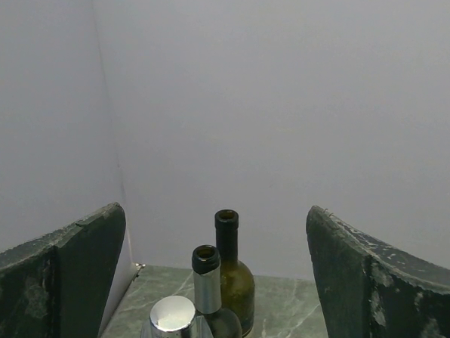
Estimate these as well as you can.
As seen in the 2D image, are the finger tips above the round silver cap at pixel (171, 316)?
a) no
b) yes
b)

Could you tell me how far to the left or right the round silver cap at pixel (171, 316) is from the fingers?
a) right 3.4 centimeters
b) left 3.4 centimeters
b)

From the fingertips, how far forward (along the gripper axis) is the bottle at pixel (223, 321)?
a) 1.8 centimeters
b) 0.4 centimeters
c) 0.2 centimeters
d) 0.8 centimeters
a)

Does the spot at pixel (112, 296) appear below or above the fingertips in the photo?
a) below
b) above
a)

